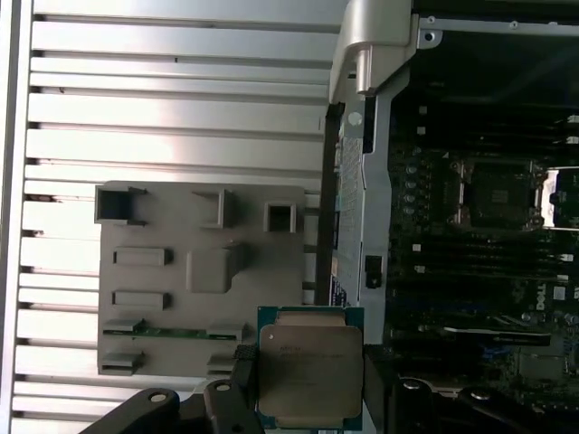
The spot at x=80, y=150 is further than the cpu at x=309, y=369 by how much?
Answer:
245 millimeters
Nearer to camera: the spot at x=342, y=73, or the spot at x=122, y=211?
Answer:
the spot at x=342, y=73
If you measured from the camera, how much farther would the spot at x=571, y=185 be than the spot at x=451, y=66?
Answer:
80 millimeters
Quick one: depth of the spot at x=245, y=174?
Answer:
386 millimeters
